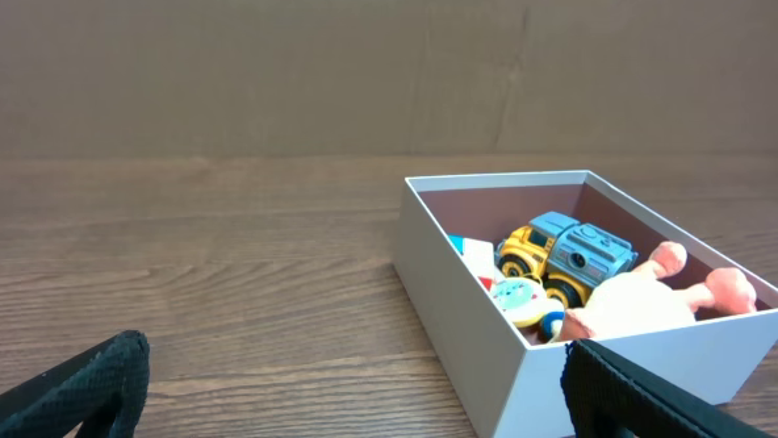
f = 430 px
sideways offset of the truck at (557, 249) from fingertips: right 6 in
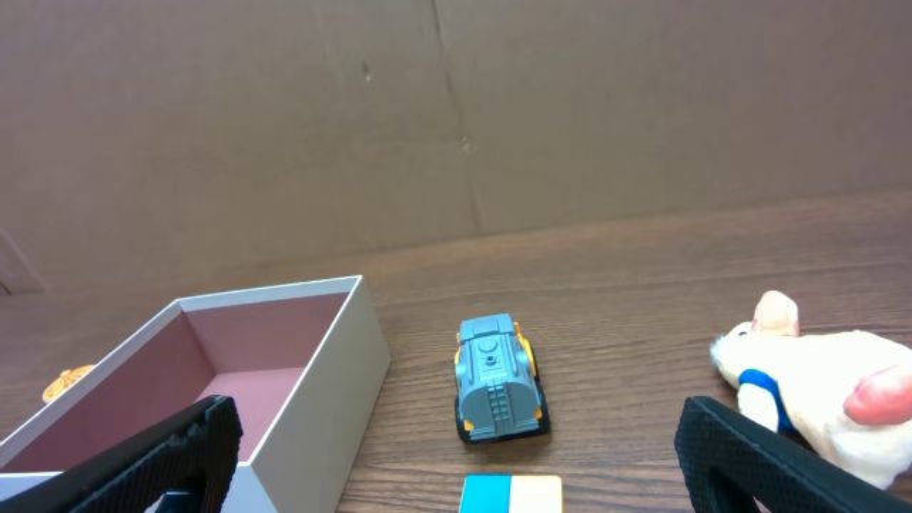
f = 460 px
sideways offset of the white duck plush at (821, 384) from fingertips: right 8 in
